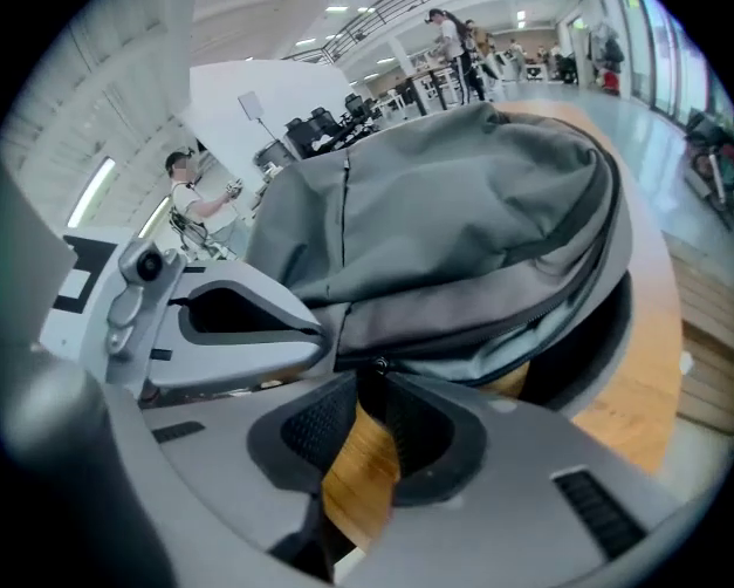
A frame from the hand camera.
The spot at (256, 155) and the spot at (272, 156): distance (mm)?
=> 281 mm
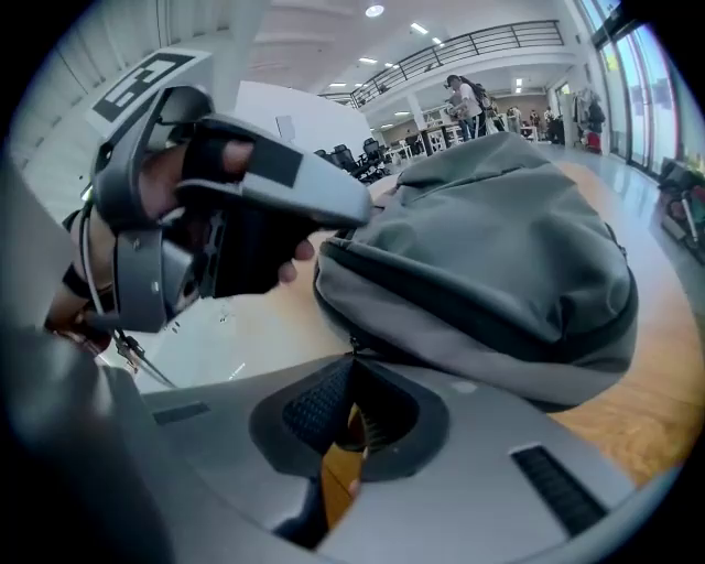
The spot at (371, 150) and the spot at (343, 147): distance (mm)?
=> 1380 mm
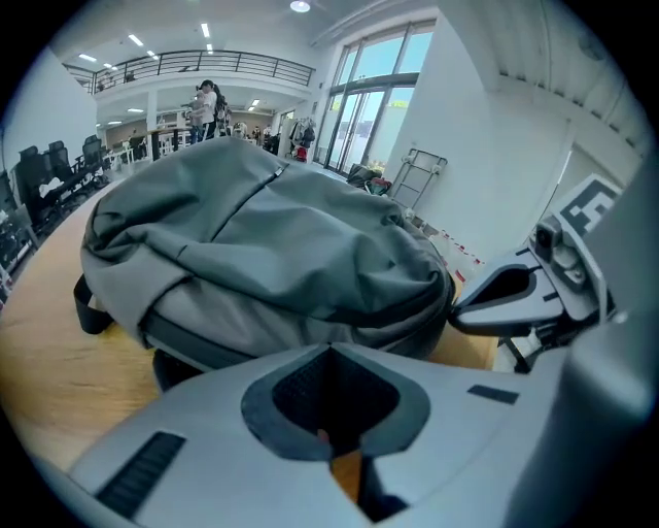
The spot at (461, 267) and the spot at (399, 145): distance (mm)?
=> 2225 mm
